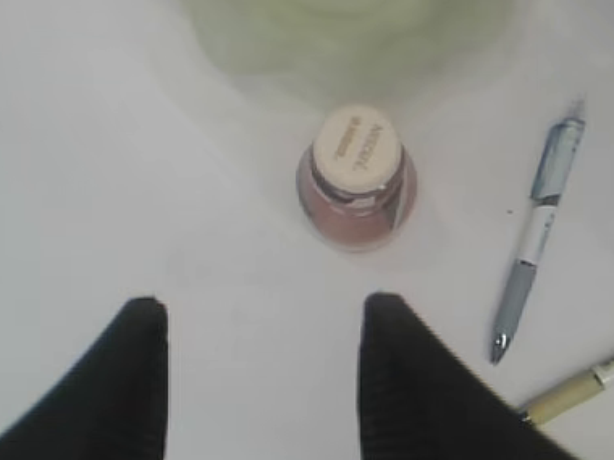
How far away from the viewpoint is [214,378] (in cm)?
44.5

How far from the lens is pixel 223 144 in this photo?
45.9 cm

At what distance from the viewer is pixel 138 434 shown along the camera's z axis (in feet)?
0.321

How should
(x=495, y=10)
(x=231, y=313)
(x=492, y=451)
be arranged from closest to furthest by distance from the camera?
1. (x=492, y=451)
2. (x=495, y=10)
3. (x=231, y=313)

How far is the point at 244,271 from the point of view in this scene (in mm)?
450

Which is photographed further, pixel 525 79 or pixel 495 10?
pixel 525 79

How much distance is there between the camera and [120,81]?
467mm

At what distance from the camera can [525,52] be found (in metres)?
0.452

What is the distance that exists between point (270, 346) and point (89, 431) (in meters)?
0.365

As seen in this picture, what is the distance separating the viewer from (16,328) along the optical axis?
1.496 feet

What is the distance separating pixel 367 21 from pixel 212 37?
0.094m

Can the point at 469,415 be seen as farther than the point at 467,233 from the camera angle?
No

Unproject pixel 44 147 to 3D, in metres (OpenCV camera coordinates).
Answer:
(-0.158, -0.049, 0.467)

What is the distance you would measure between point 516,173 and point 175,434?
234 mm

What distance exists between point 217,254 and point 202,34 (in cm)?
12.4

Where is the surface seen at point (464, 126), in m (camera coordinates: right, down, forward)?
(0.088, -0.058, 0.450)

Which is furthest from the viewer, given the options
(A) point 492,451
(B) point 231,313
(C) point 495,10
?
(B) point 231,313

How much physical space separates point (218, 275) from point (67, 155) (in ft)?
0.385

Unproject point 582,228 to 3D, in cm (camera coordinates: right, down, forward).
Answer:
(14.6, -0.2, 44.1)

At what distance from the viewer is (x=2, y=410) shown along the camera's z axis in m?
0.451

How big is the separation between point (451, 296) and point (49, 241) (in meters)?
0.231

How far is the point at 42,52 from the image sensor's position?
18.61 inches

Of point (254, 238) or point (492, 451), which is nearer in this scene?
point (492, 451)
